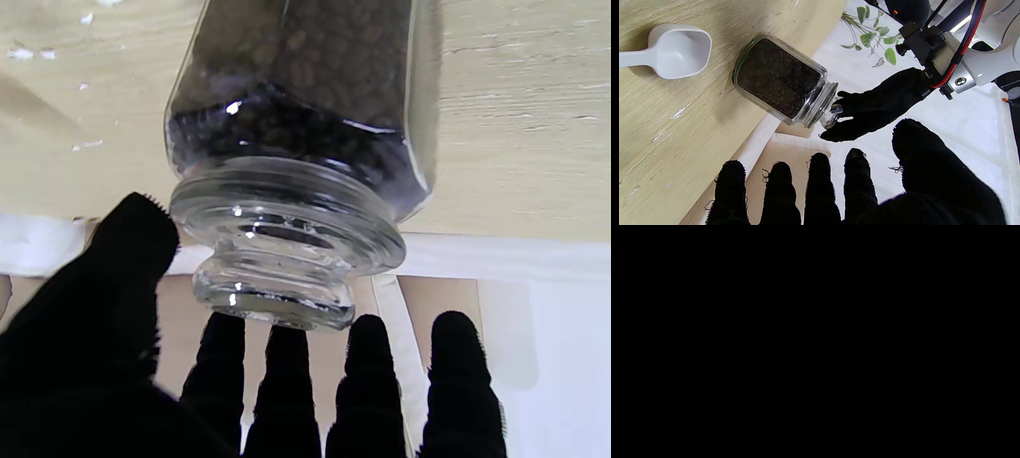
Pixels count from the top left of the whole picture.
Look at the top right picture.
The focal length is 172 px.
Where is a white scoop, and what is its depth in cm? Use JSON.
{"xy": [669, 50], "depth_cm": 13.2}
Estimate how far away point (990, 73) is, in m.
0.194
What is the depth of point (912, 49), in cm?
21.4
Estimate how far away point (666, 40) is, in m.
0.127
